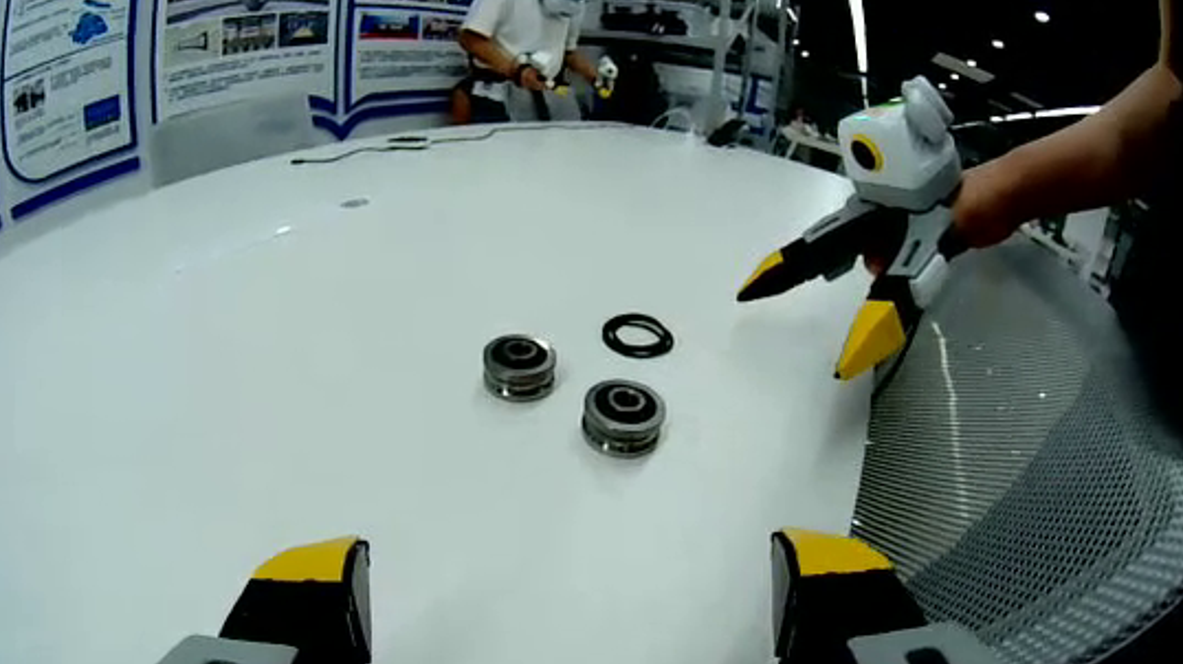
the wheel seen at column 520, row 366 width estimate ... 38 mm
